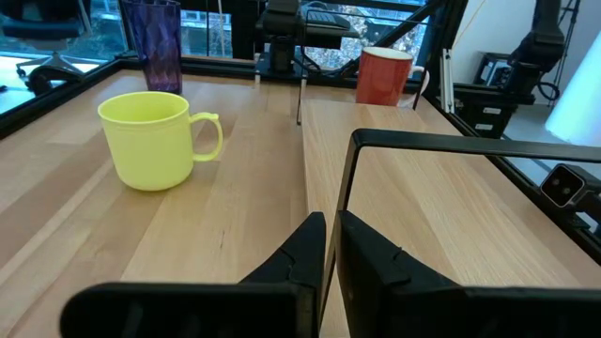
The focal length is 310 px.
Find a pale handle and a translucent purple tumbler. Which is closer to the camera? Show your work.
Pale handle: at (201, 158), depth ≈ 39.3 cm
Translucent purple tumbler: at (153, 14), depth ≈ 50.7 cm
Depths: 39.3 < 50.7
Closer: pale handle
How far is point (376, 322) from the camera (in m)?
0.06
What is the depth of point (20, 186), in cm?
32.9
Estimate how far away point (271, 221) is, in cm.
32.8
